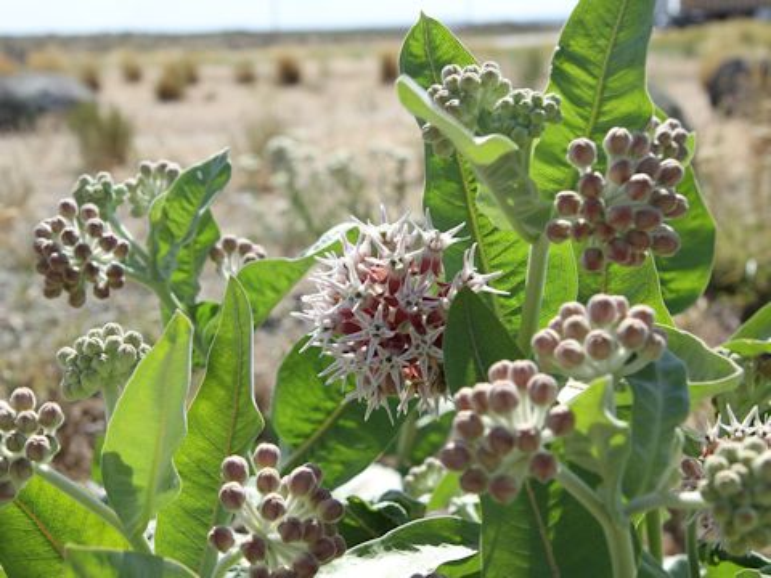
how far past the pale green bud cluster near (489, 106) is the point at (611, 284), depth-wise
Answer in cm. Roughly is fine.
8
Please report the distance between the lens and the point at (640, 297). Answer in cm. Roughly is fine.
63
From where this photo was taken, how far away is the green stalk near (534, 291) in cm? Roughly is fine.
56
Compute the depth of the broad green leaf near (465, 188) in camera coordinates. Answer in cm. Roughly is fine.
63
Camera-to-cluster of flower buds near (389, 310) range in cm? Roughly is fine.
56
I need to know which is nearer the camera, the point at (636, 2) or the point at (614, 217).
point at (614, 217)
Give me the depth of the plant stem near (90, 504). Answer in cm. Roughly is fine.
55
